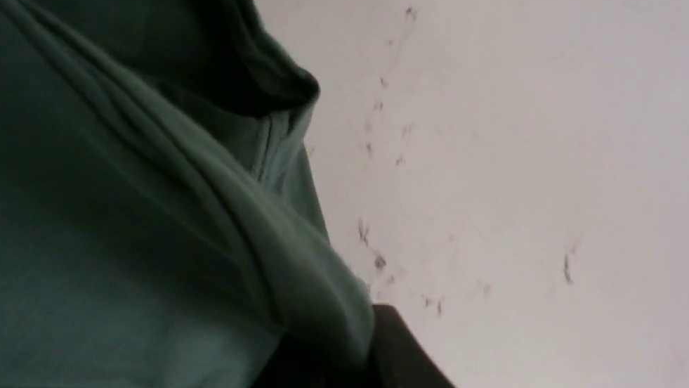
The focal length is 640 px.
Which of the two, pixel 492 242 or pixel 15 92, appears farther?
pixel 492 242

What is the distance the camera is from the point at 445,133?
20.6cm

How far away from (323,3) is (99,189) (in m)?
0.086

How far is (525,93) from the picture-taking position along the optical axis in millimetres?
214

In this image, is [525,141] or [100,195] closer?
[100,195]

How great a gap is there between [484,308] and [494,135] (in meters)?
0.057

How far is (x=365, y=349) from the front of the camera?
9.8cm

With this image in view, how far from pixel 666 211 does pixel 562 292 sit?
0.159ft

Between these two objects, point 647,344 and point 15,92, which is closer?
point 15,92

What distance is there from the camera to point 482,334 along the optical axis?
21.0 cm

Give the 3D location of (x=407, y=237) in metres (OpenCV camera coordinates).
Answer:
(0.020, 0.014, 0.203)

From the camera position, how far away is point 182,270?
0.167 metres

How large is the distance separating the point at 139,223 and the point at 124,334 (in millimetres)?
29

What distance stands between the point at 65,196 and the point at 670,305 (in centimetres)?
20.1

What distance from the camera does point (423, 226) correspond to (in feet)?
0.671

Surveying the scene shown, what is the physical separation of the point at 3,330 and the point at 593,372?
18.3 centimetres

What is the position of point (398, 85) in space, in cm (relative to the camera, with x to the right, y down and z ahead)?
(1.7, -3.4, 20.1)

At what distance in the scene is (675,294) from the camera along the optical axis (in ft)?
0.752

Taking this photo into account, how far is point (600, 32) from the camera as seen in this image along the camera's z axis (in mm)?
220

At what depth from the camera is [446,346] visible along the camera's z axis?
0.679ft

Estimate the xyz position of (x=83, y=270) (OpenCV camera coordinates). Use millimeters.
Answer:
(-67, 20, 162)
